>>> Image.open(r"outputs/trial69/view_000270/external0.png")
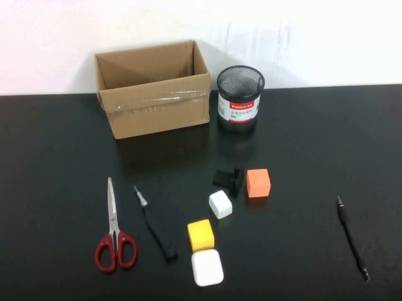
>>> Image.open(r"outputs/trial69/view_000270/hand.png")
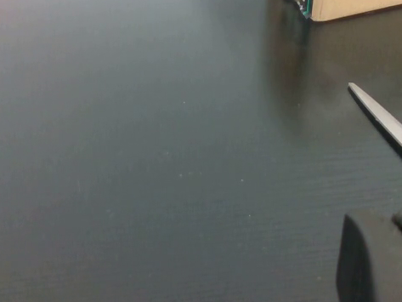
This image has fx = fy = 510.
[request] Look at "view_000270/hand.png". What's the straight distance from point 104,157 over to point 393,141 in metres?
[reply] 0.192 meters.
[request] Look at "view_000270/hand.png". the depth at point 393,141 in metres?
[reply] 0.346 meters.
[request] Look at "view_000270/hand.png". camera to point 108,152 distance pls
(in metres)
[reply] 0.348 meters.
